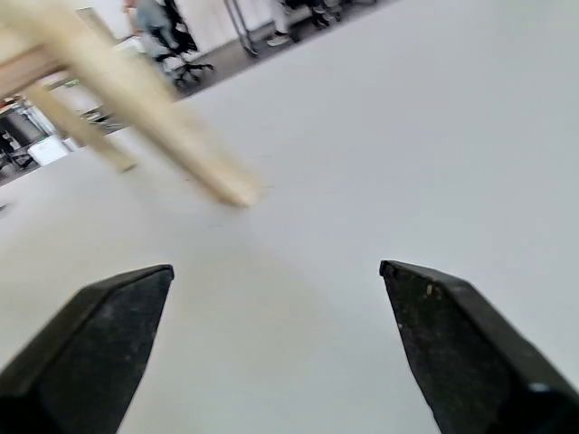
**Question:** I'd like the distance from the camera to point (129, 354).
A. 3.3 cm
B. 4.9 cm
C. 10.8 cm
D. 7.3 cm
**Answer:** D

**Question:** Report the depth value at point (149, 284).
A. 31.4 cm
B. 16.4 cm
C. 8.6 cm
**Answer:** C

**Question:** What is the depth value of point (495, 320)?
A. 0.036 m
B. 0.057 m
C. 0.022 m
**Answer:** B

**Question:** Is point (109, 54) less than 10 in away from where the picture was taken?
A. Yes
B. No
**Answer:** A

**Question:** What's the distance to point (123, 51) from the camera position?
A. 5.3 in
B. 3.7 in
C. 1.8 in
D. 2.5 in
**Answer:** A

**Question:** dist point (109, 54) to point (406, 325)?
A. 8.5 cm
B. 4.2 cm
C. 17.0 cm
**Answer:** C

